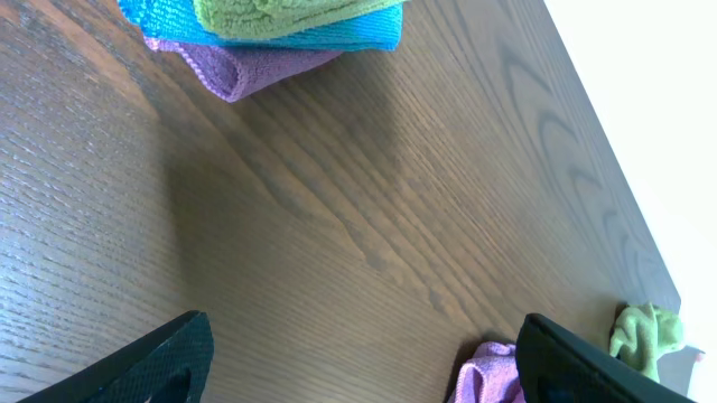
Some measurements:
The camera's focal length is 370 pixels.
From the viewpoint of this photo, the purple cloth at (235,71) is 18 centimeters away.
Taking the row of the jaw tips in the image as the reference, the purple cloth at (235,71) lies above it.
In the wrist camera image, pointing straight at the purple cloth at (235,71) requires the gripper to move up.
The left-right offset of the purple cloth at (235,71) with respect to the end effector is 6 centimeters left.
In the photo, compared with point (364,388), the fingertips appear higher.
